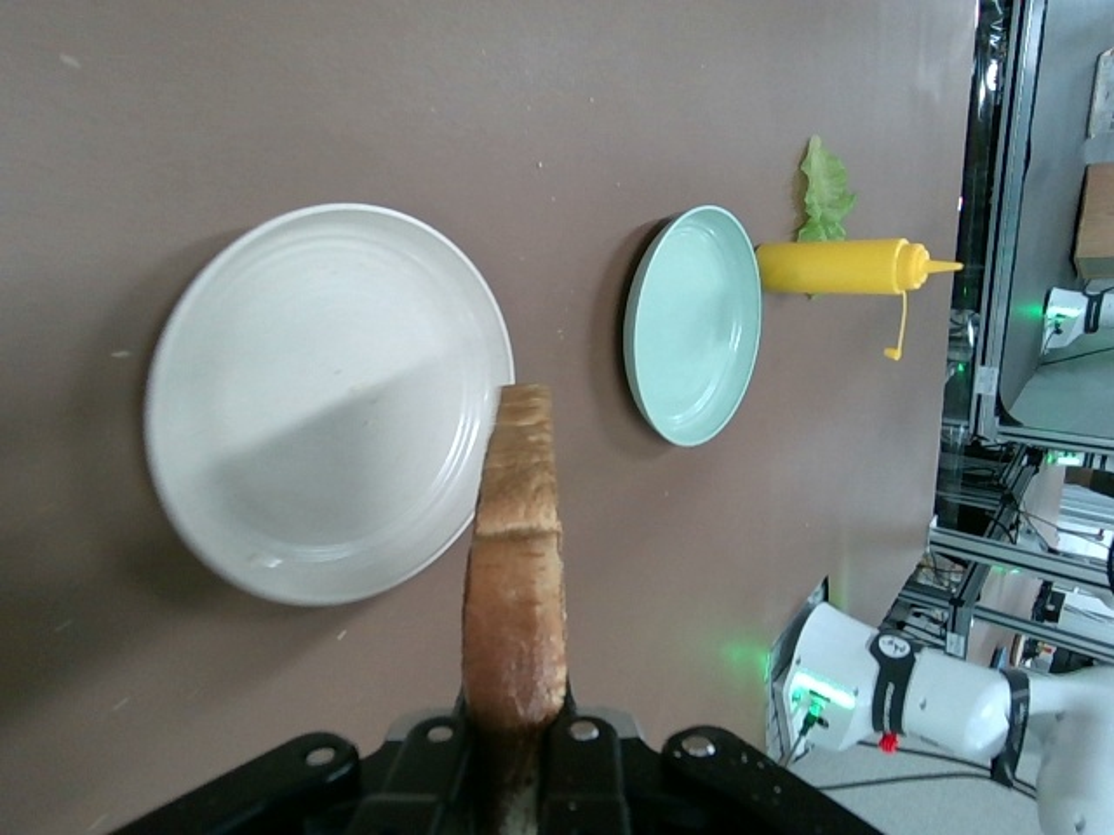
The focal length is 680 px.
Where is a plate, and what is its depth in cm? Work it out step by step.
Pixel: (315, 399)
Edges: (262, 598), (382, 209)
Span in the image = sqrt((382 - 262)**2 + (598 - 209)**2) = 407 px
Actual span ~ 20.2 cm
Distance = focal length * actual span / span in the image = 680 * 20.2 / 407 = 33.7 cm
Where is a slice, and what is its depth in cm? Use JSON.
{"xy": [517, 576], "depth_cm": 12.2}
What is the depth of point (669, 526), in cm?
64.7
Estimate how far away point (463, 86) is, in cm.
39.2
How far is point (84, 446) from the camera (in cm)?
27.8
